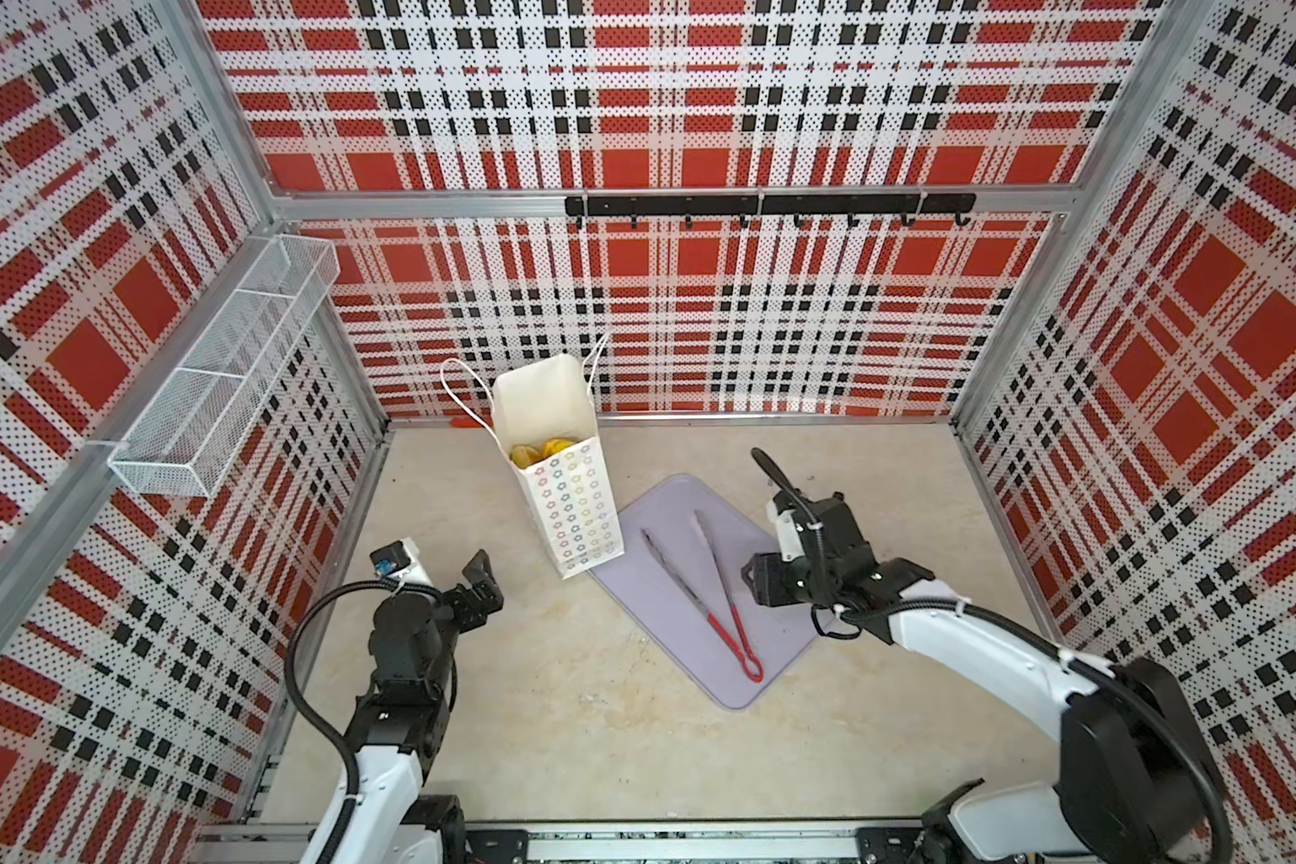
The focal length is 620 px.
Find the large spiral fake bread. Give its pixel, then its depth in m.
(526, 455), 0.975 m
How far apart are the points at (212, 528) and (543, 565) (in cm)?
45.6
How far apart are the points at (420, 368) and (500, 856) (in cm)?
83.9
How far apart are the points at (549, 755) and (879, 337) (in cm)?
90.7
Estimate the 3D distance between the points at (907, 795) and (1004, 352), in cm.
76.5
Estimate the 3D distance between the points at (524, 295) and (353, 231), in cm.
27.6
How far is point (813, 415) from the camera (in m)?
1.29
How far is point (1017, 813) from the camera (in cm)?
55.5
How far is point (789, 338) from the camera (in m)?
1.15
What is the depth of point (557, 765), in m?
0.83
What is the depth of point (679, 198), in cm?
90.5
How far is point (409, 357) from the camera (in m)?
1.16
